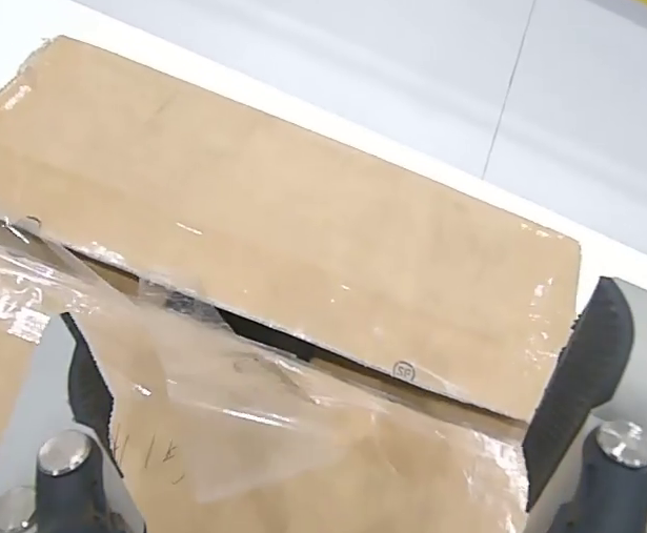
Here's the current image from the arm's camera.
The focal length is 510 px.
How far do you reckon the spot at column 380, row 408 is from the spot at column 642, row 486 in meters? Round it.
0.16
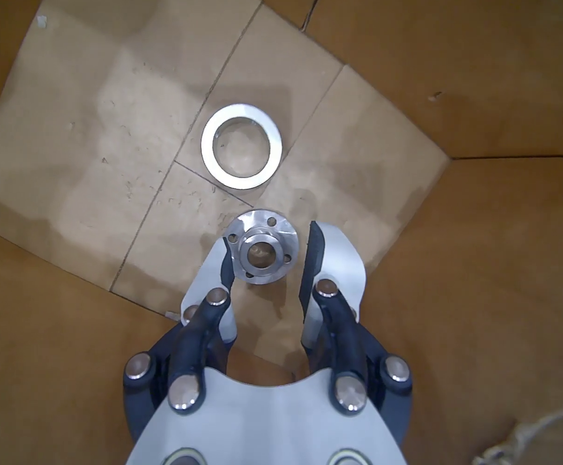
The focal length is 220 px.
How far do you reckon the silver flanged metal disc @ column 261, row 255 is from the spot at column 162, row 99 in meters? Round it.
0.12
